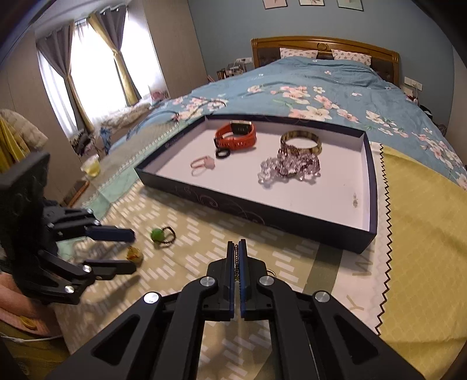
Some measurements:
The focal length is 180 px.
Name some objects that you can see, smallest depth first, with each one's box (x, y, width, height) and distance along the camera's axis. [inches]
1. shallow black box: [135, 115, 242, 138]; 4.9 in
2. brown patterned bangle: [280, 130, 42, 26]; 8.8 in
3. pink ring: [190, 156, 25, 14]; 9.7 in
4. black ring: [215, 148, 16, 11]; 10.3 in
5. orange fitness tracker: [214, 121, 43, 30]; 11.0 in
6. blue floral bedspread: [133, 57, 334, 133]; 27.6 in

